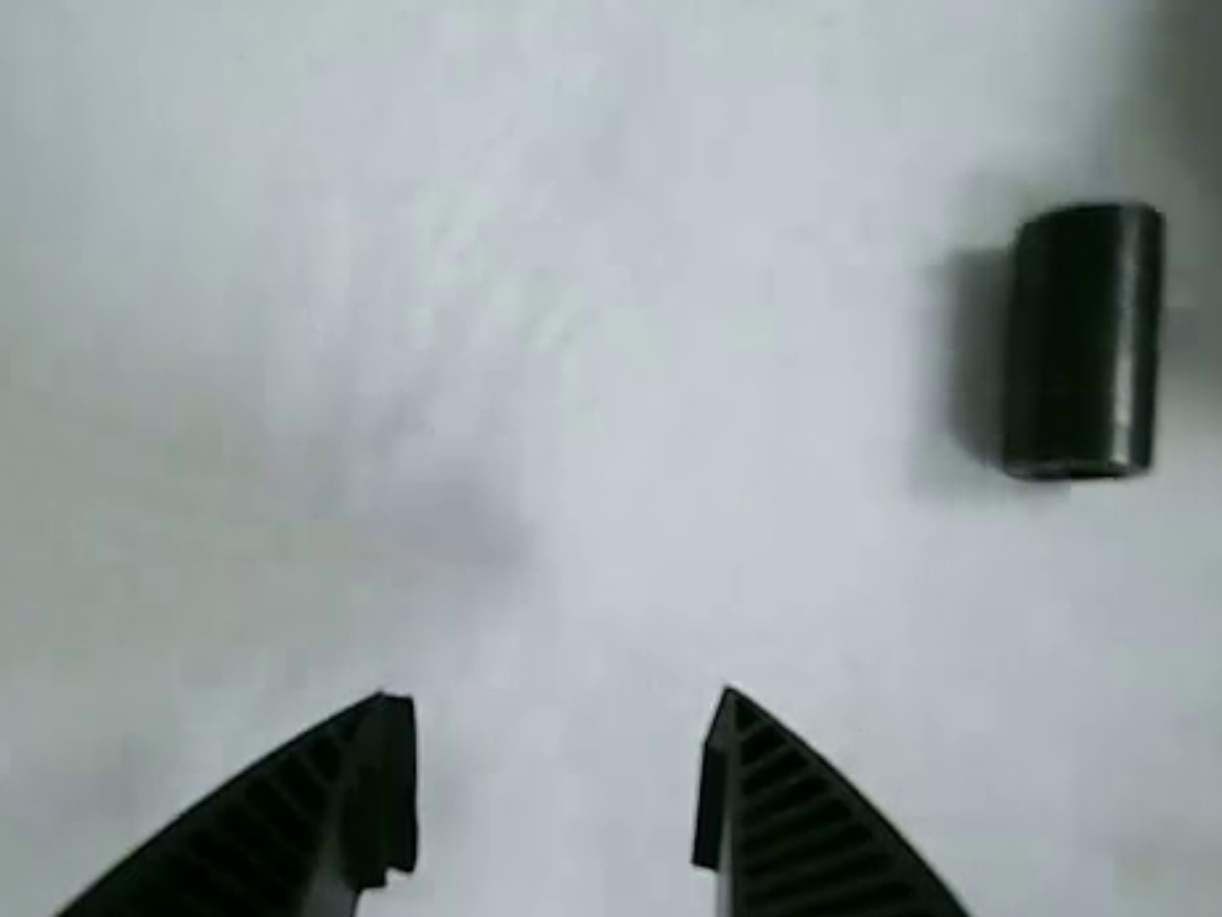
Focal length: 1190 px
Q: I'm curious how long the black sleeve is. [centimeters] Just the number.
A: 3.7
